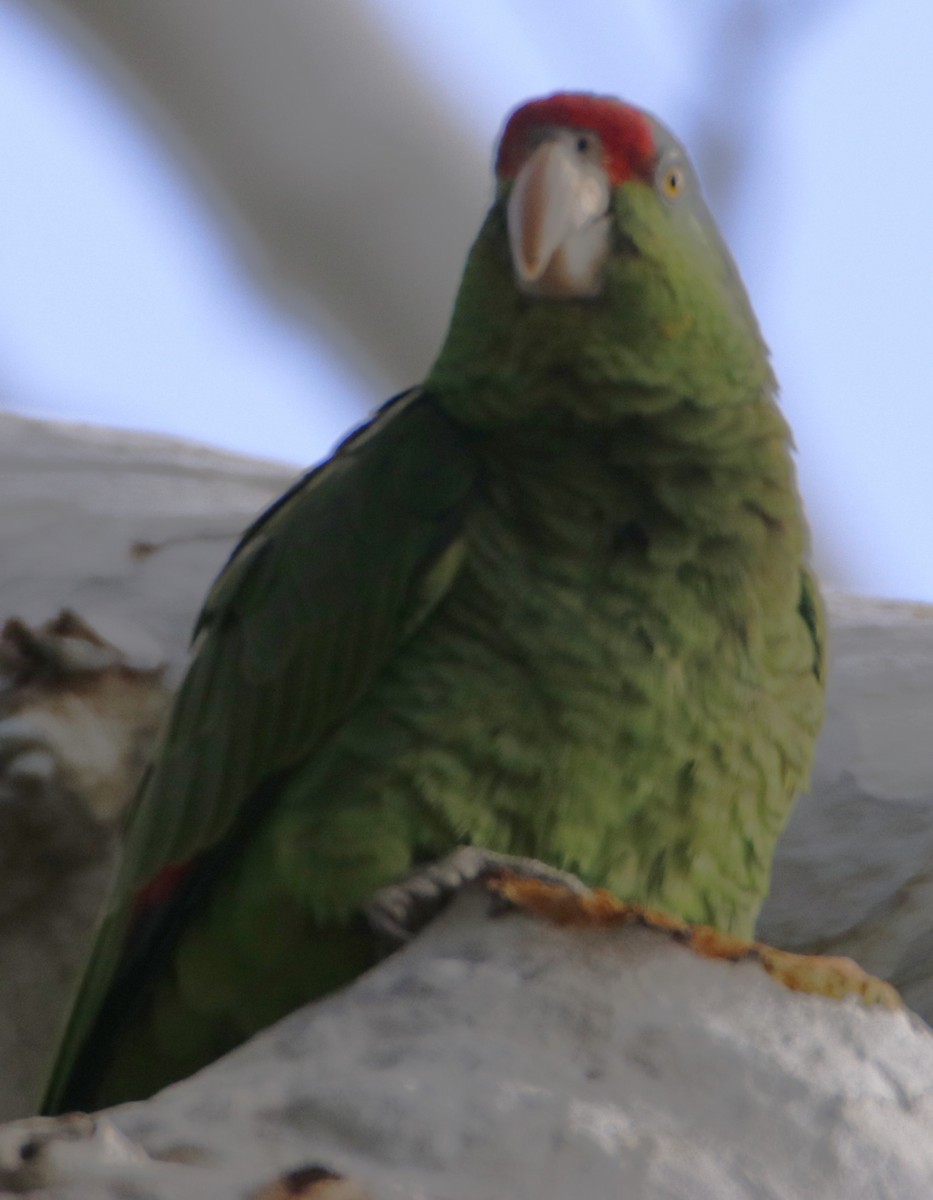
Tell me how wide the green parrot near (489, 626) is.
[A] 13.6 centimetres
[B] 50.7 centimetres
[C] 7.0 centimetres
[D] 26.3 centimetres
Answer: A
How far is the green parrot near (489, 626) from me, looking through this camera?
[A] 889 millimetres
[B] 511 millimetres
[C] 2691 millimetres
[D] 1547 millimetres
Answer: B
